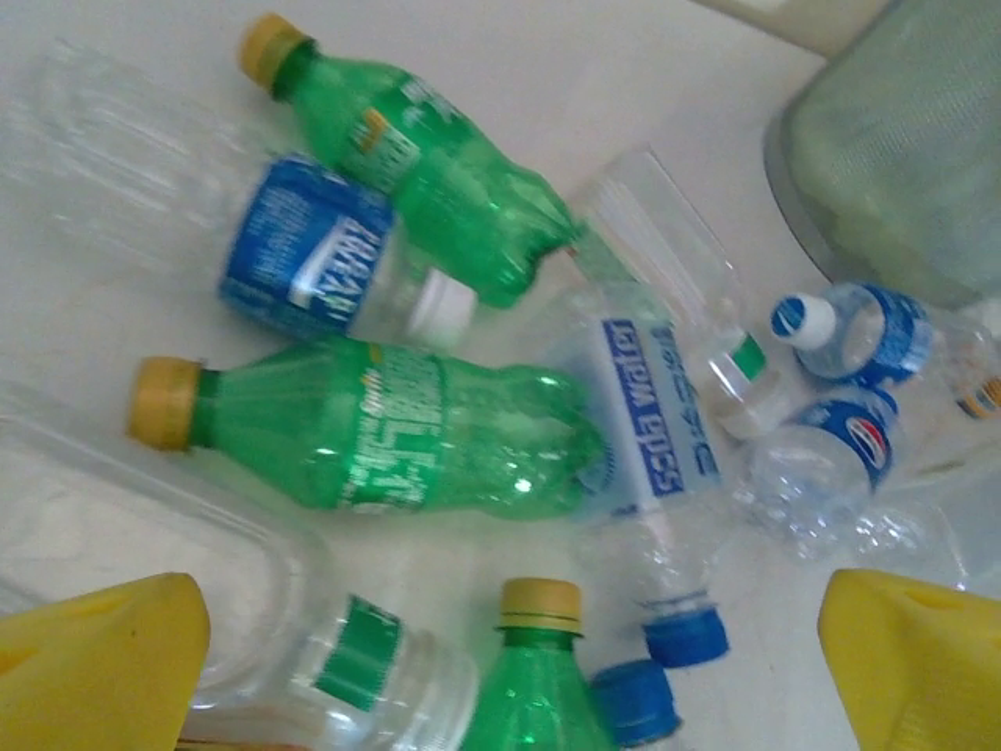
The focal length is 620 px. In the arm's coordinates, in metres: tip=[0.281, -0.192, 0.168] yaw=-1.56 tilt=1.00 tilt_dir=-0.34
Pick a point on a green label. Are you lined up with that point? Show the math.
Green label: at (354, 665)
Going straight down, the gripper lands at: (343, 640)
Error right in the image ≈ 0.004 m
Error up in the image ≈ -0.007 m
Image right, in the arm's axes = (cos(yaw), sin(yaw)) = (cos(-1.56), sin(-1.56)) = (0.011, -1.000)
Image up, in the arm's axes = (-sin(yaw), cos(yaw)) = (1.000, 0.011)
Move = error right · image right + error up · image up = 0.004 · (0.011, -1.000) + (-0.007) · (1.000, 0.011) = (-0.007, -0.004) m
New position = tip + move = (0.281, -0.192) + (-0.007, -0.004) = (0.274, -0.196) m
Length of the move = √((-0.007)² + (-0.004)²) = 0.008 m
Lined up (within 0.02 m)? 0.008 < 0.02, so yes
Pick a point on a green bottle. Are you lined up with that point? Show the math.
Green bottle: at (540, 681)
Going straight down, the gripper lands at: (343, 640)
Error right in the image ≈ 0.070 m
Error up in the image ≈ -0.012 m
Image right, in the arm's axes = (cos(yaw), sin(yaw)) = (cos(-1.56), sin(-1.56)) = (0.011, -1.000)
Image up, in the arm's axes = (-sin(yaw), cos(yaw)) = (1.000, 0.011)
Move = error right · image right + error up · image up = 0.070 · (0.011, -1.000) + (-0.012) · (1.000, 0.011) = (-0.011, -0.070) m
New position = tip + move = (0.281, -0.192) + (-0.011, -0.070) = (0.270, -0.262) m
Length of the move = √((-0.011)² + (-0.070)²) = 0.071 m
Lined up (within 0.02 m)? 0.071 ≥ 0.02, so no
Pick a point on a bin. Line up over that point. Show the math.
Bin: at (907, 141)
Going straight down, the gripper lands at: (343, 640)
Error right in the image ≈ 0.308 m
Error up in the image ≈ 0.288 m
Image right, in the arm's axes = (cos(yaw), sin(yaw)) = (cos(-1.56), sin(-1.56)) = (0.011, -1.000)
Image up, in the arm's axes = (-sin(yaw), cos(yaw)) = (1.000, 0.011)
Move = error right · image right + error up · image up = 0.308 · (0.011, -1.000) + 0.288 · (1.000, 0.011) = (0.291, -0.305) m
New position = tip + move = (0.281, -0.192) + (0.291, -0.305) = (0.572, -0.497) m
Length of the move = √(0.291² + (-0.305)²) = 0.422 m
Lined up already (within 0.02 m)? 0.422 ≥ 0.02, so no
